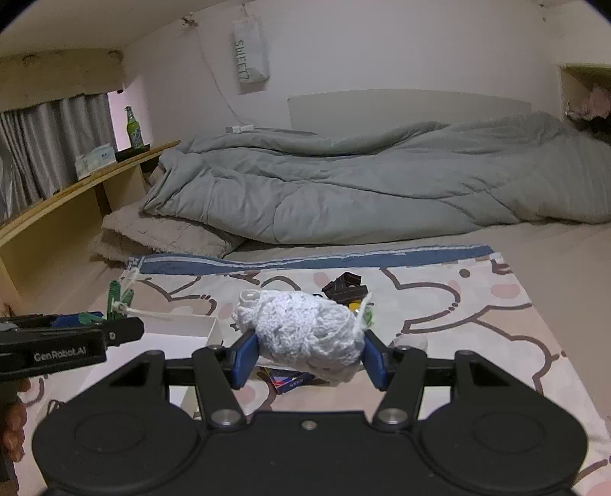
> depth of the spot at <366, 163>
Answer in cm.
81.0
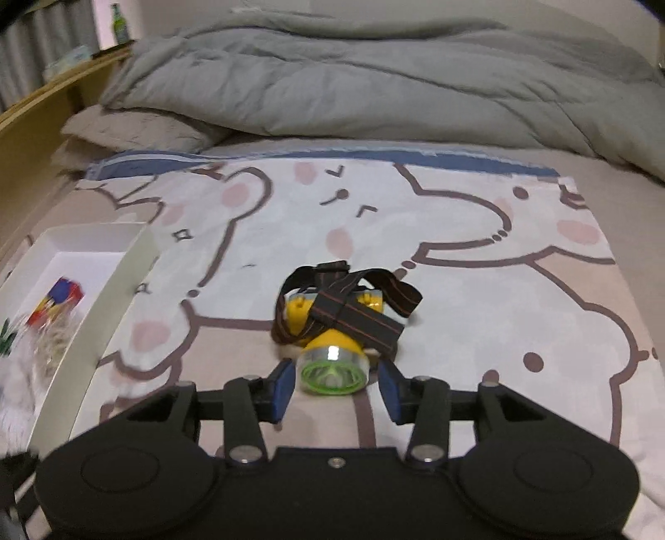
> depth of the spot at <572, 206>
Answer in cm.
32.6
